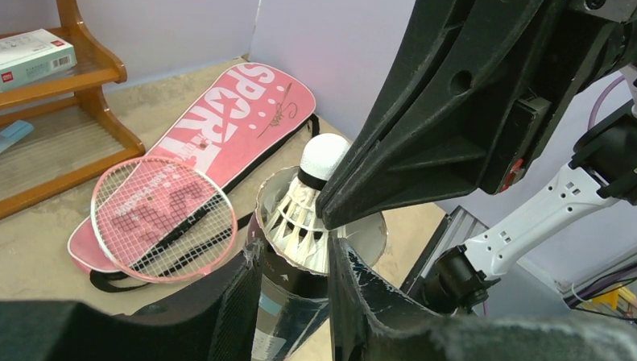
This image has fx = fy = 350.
1. 8 cm — is the spot at pixel [430, 72] closer than that to the camera? Answer in JSON.
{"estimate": false}
2. depth of the spot at pixel [454, 290]
Answer in centimeters. Answer in JSON.
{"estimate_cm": 53.3}
3. How far into the scene is the spot at pixel [186, 292], counting from the camera? Answer in centimeters. Answer in JSON.
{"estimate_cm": 8.8}
